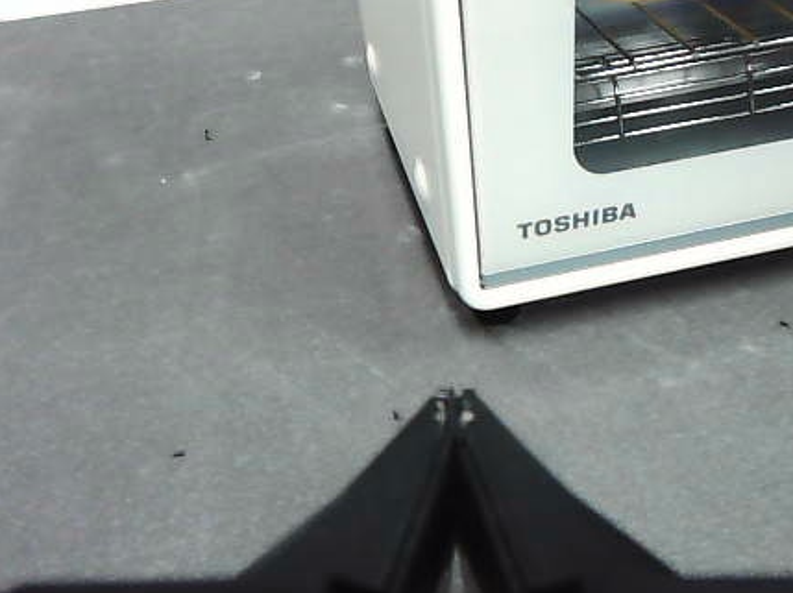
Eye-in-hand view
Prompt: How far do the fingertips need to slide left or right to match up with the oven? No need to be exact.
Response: right by 4 cm

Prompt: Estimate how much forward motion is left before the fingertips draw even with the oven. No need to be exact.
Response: 15 cm

